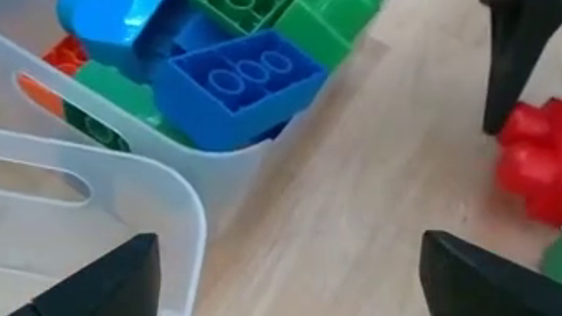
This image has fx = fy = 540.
the spot at pixel (392, 244) depth (m) = 0.263
the spot at pixel (4, 101) distance to camera (m) = 0.226
the spot at pixel (352, 129)/the spot at pixel (212, 237) farther from lens = spot at pixel (352, 129)
real distance the spot at pixel (392, 244) to the spot at pixel (4, 101) (m) = 0.191
range to the spot at pixel (362, 149) (m) = 0.297
the spot at pixel (561, 90) z distance from camera (m) = 0.373
the spot at pixel (278, 156) camera range (m) = 0.280
